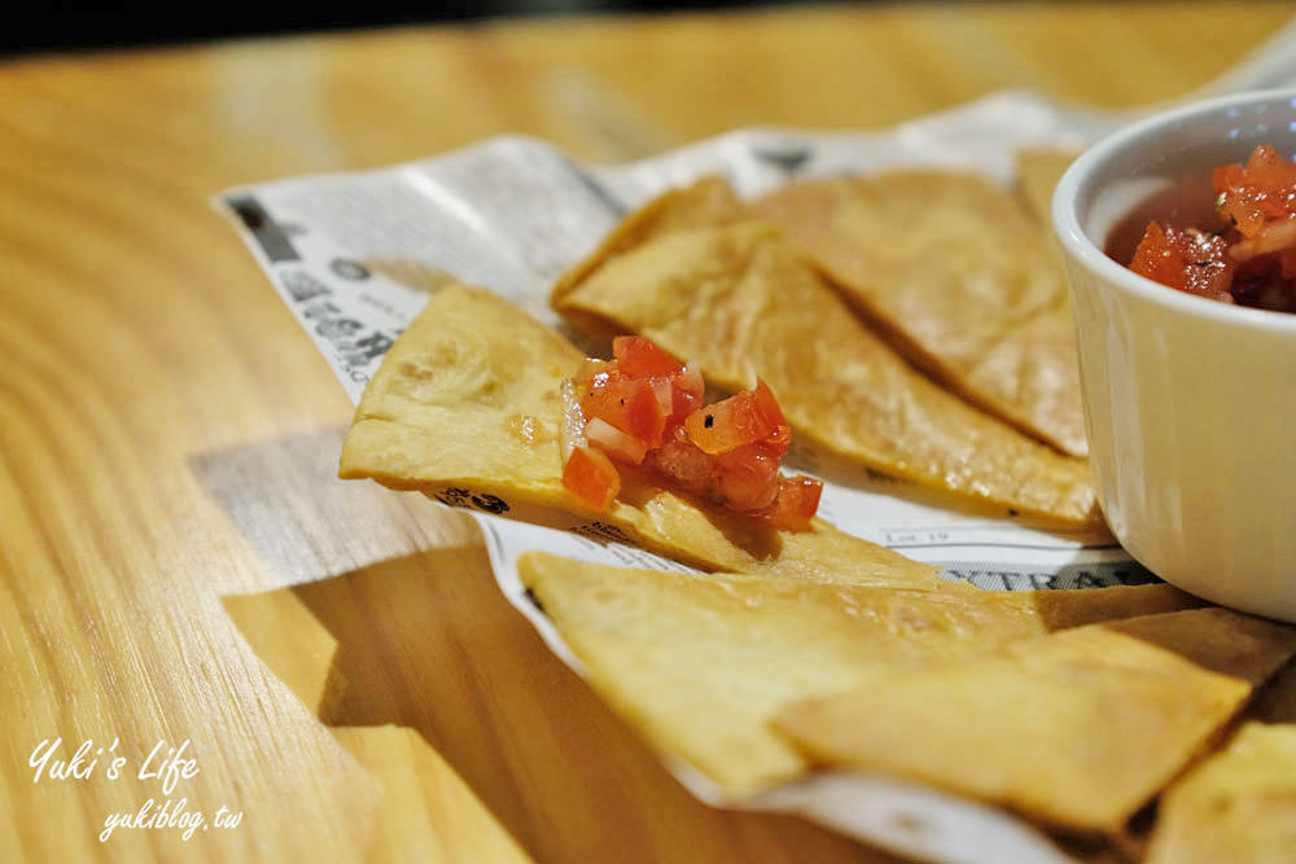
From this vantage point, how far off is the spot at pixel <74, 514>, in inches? It's 13.0 in away.
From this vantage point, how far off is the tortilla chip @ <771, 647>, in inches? It's 10.4 in away.
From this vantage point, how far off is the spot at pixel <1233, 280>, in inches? It's 11.3 in away.
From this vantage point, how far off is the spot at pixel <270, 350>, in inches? It's 15.4 in away.
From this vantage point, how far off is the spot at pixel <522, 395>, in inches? It's 12.4 in away.
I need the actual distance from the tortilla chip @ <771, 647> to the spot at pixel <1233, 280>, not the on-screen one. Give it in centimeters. Around 9.6 cm.
